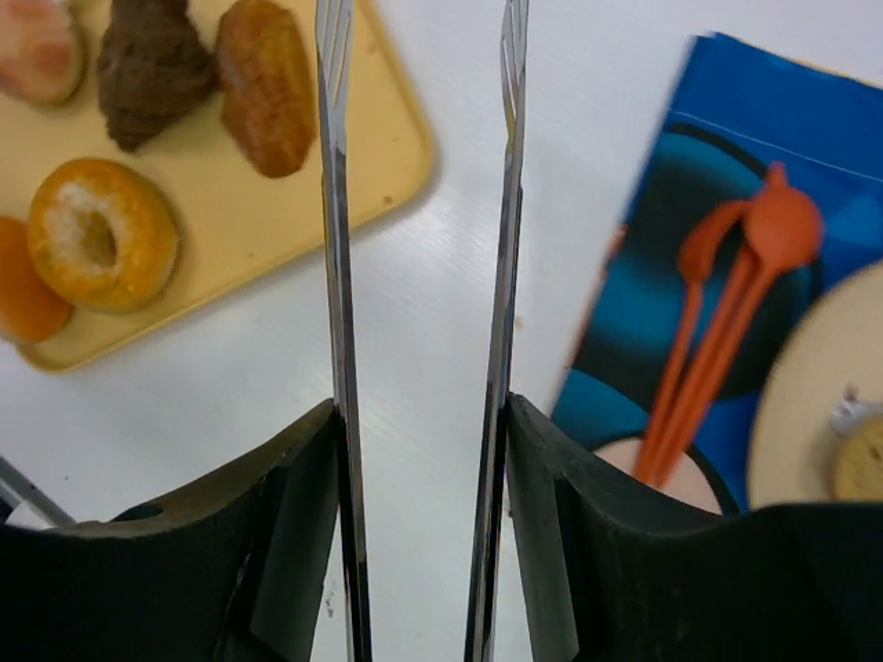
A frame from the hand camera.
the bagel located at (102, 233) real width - 8.7 cm
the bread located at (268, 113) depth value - 31.0 cm
